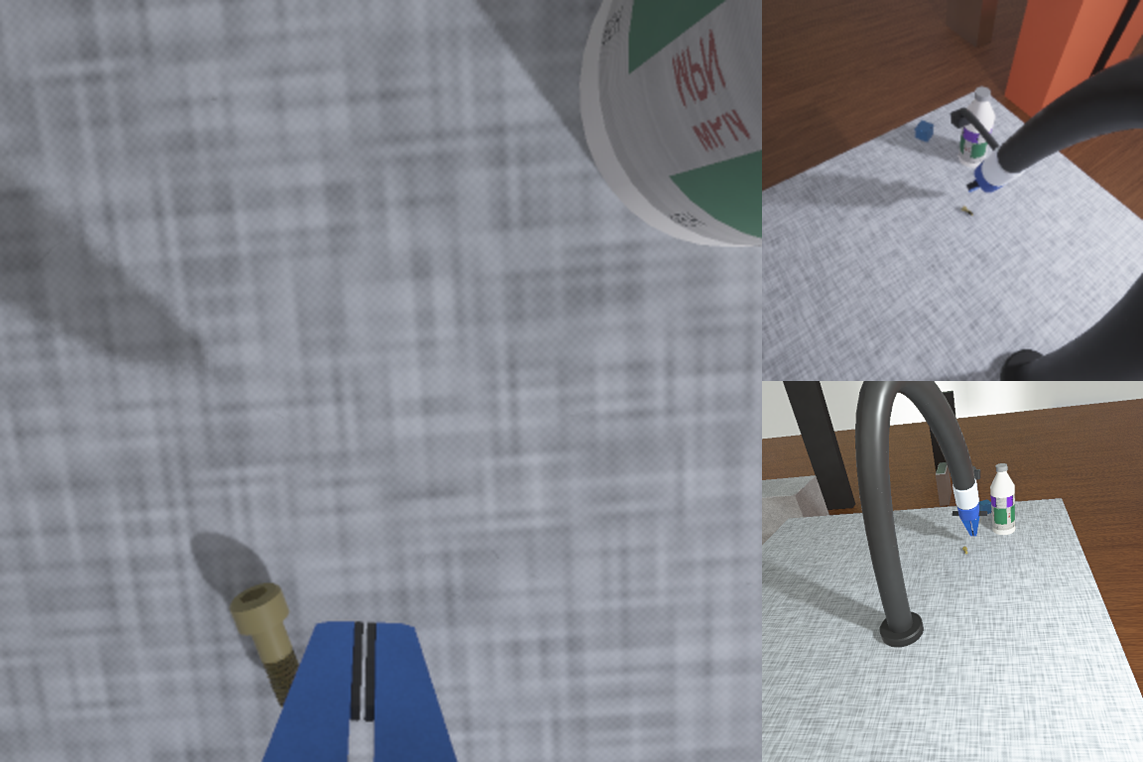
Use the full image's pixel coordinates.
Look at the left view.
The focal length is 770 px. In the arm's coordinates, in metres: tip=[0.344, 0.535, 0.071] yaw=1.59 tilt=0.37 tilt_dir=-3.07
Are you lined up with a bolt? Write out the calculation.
Bolt: pixel (269, 633)
Spot straight below the gripper: (371, 548)
Error right in the image ≈ -0.022 m
Error up in the image ≈ -0.018 m
Image right, in the arm's axes = (cos(yaw), sin(yaw)) = (cos(1.59), sin(1.59)) = (-0.019, 1.000)
Image up, in the arm's axes = (-sin(yaw), cos(yaw)) = (-1.000, -0.019)
Move = error right × image right + error up × image up = -0.022 × (-0.019, 1.000) + (-0.018) × (-1.000, -0.019) = (0.018, -0.022) m
New position = tip + move = (0.344, 0.535) + (0.018, -0.022) = (0.362, 0.513) m
Distance to move = √(0.018² + (-0.022)²) = 0.028 m
Lined up (within 0.02 m)? 0.028 ≥ 0.02, so no
